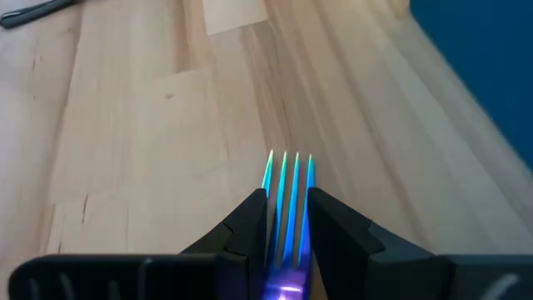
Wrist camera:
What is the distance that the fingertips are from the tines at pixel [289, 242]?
0.018 m

